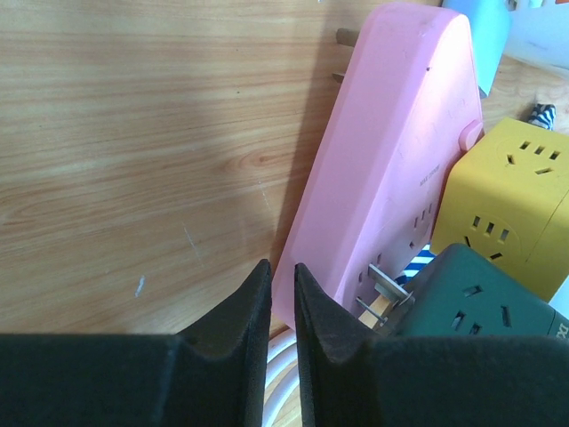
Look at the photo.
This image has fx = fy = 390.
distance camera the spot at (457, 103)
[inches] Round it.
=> Roughly 6 in.
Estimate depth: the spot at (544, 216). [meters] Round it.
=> Roughly 0.15 m.
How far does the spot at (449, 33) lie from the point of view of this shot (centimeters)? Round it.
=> Roughly 13 cm.
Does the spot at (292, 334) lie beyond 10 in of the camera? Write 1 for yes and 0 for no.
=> 0
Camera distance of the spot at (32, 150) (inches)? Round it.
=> Roughly 4 in.
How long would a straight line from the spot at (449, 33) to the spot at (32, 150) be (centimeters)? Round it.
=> Roughly 13 cm.
